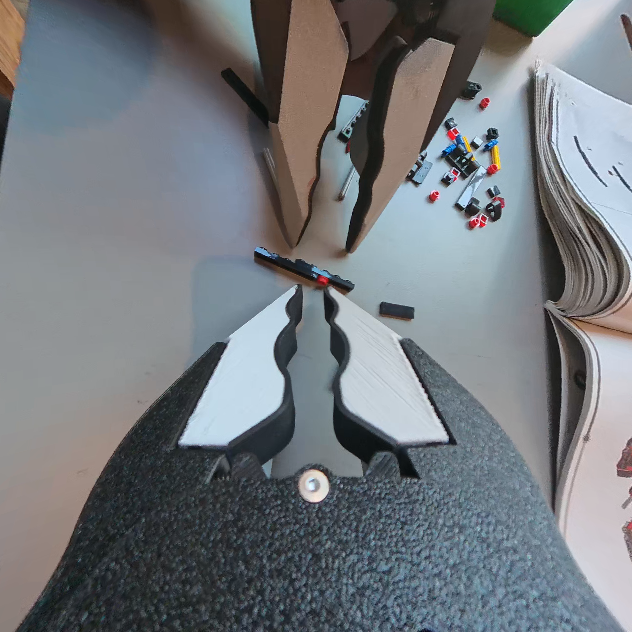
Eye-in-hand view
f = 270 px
Estimate depth: the surface at [302, 276]. (in mm)
Answer: Approximately 167 mm.
Tell me the distance from the viewpoint to the surface at [618, 174]. (in mm)
Answer: The depth is 243 mm.
Work out how far the surface at [182, 317] is from the camera's viewpoint. (in mm)
Answer: Somewhere near 146 mm.
So how far away from us is the surface at [473, 585] in this picture, in mm?
Answer: I'd say 40 mm.
